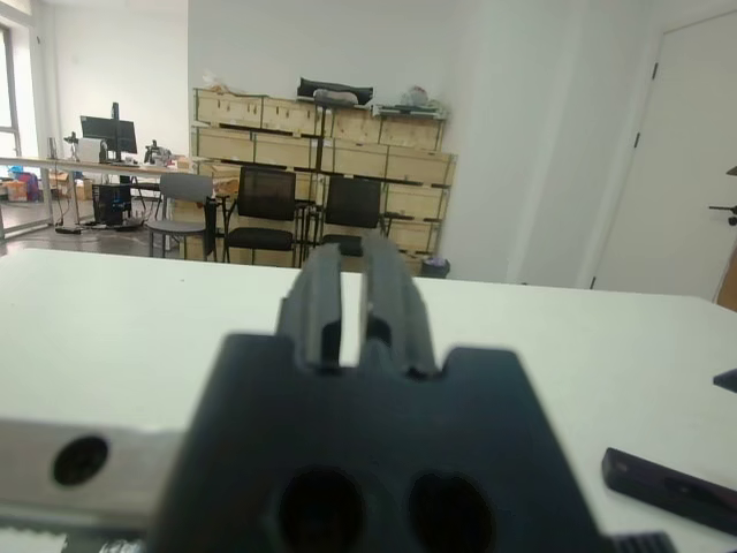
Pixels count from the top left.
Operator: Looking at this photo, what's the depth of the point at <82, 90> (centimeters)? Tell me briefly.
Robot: The point at <82, 90> appears at a camera distance of 349.0 cm.
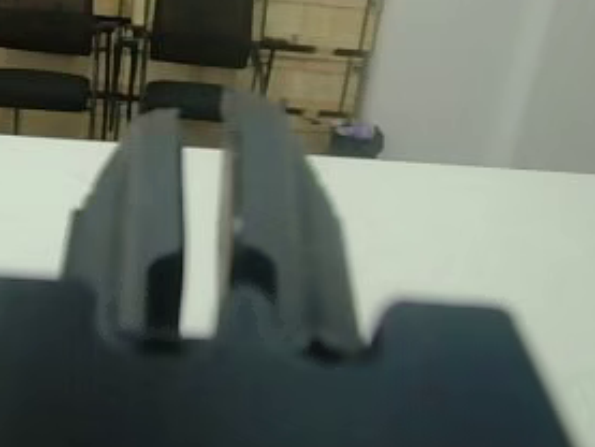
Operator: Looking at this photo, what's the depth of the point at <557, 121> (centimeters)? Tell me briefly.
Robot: The point at <557, 121> appears at a camera distance of 285.0 cm.
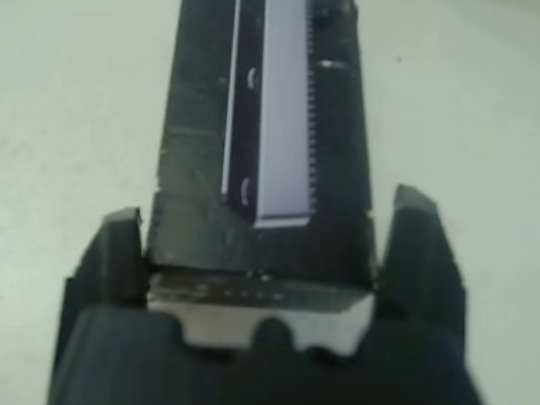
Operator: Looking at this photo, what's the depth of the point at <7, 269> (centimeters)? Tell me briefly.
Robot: The point at <7, 269> appears at a camera distance of 12.2 cm.
